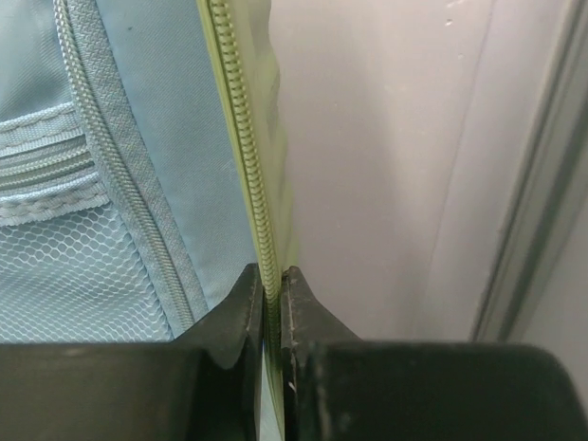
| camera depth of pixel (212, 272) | 17.0 centimeters |
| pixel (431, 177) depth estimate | 30.7 centimeters |
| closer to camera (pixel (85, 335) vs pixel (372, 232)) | Pixel (85, 335) |
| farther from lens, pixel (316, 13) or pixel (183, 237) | Pixel (316, 13) |
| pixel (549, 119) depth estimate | 26.3 centimeters |
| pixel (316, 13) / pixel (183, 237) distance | 17.2 centimeters |
